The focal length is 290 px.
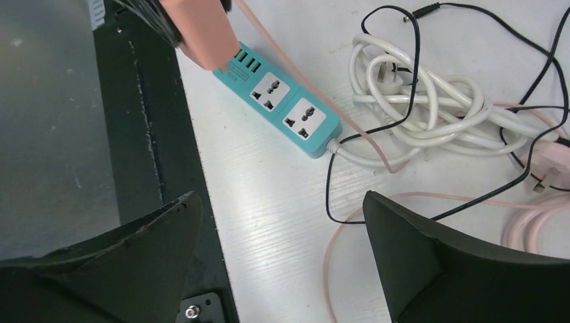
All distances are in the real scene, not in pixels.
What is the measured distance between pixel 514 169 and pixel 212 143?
31.2 cm

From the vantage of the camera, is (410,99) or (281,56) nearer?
(410,99)

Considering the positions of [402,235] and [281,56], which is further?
[281,56]

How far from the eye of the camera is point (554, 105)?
10.34 inches

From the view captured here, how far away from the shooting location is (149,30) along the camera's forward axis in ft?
1.33

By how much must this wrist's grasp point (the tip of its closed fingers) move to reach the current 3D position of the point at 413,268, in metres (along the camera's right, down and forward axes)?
(0.043, 0.016, -0.056)

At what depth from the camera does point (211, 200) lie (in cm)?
34.0

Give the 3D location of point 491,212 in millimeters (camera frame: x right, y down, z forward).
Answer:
(188, 45, 263)

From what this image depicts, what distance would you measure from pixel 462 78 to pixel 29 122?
0.59 metres

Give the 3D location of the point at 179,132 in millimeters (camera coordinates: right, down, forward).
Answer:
(-135, -40, 367)

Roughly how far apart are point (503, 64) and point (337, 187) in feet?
0.66

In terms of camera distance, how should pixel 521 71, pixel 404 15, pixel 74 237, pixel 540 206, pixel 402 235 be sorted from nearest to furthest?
1. pixel 402 235
2. pixel 540 206
3. pixel 521 71
4. pixel 404 15
5. pixel 74 237

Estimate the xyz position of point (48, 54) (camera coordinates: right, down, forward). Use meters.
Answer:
(-0.378, -0.175, 0.457)

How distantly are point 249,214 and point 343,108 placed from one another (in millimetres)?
155

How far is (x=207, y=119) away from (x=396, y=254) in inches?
11.77

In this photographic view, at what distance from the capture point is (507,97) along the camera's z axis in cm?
27.4

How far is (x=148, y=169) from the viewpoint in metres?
0.37

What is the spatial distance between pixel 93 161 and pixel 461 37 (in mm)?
473

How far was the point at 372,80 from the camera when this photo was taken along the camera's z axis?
270 mm

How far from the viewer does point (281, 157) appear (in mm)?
324

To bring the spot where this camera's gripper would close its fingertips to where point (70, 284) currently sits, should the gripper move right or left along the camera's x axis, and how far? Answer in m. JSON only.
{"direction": "left", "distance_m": 0.043}

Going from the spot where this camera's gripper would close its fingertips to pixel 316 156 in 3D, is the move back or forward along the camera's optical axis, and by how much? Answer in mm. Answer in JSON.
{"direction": "forward", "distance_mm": 155}

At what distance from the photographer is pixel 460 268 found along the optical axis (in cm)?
6.9

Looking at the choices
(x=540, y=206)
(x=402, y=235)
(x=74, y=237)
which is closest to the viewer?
(x=402, y=235)

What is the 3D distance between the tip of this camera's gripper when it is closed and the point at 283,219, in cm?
16.9

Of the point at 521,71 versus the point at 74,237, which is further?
the point at 74,237

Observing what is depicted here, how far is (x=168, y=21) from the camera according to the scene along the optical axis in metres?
0.15
